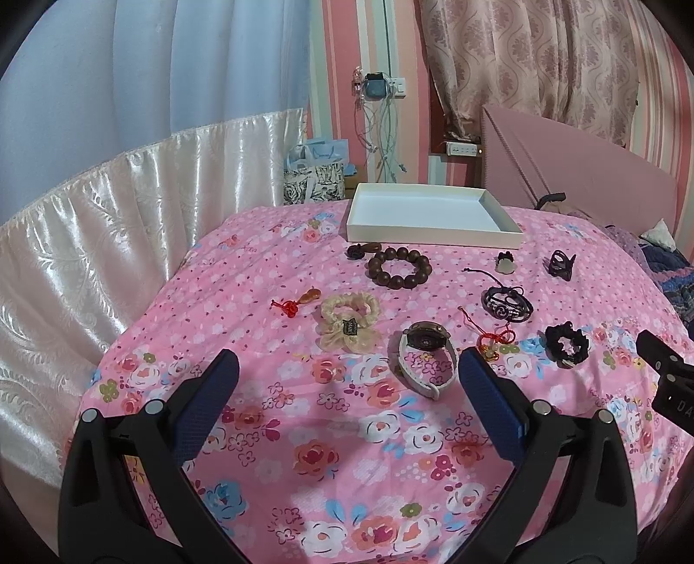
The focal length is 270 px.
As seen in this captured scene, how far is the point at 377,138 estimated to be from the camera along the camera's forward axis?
1.10 meters

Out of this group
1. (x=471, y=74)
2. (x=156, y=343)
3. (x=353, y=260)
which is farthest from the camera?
(x=471, y=74)

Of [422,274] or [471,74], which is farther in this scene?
[471,74]

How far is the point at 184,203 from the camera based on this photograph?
1.578 feet

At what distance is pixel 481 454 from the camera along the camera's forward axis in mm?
170

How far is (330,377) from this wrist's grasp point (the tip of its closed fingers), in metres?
0.14

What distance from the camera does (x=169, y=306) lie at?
344 millimetres

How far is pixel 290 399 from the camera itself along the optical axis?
0.768ft

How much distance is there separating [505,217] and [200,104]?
2.227ft

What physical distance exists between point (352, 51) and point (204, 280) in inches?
44.16

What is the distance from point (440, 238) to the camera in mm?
443

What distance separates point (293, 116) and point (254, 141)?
1.877 ft

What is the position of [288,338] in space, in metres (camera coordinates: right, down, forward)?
(-0.067, 0.072, 0.300)

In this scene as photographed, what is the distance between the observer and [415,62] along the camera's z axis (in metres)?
0.86

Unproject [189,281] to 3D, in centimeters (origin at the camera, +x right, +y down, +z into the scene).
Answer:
(-26.5, 0.9, 39.8)

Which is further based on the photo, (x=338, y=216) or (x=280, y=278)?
(x=338, y=216)

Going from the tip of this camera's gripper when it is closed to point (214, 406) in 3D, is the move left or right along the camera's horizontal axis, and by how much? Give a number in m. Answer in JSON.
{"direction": "left", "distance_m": 0.047}

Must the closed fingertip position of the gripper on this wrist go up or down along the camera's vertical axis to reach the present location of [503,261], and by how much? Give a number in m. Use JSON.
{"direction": "up", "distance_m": 0.058}

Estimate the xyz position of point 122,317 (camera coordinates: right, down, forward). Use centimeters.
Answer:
(-34.0, 6.3, 29.8)

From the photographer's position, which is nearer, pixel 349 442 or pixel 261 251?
pixel 349 442

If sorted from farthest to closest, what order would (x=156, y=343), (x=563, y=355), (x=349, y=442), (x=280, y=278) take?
(x=280, y=278) > (x=156, y=343) > (x=563, y=355) > (x=349, y=442)

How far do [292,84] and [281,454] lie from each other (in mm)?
1262

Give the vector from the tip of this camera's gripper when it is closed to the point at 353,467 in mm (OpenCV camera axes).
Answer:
(6, 119, 46)

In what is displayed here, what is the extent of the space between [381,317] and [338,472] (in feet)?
0.62

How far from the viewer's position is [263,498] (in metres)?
0.15

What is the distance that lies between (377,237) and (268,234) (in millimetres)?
207

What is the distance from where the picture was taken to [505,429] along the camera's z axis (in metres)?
0.06
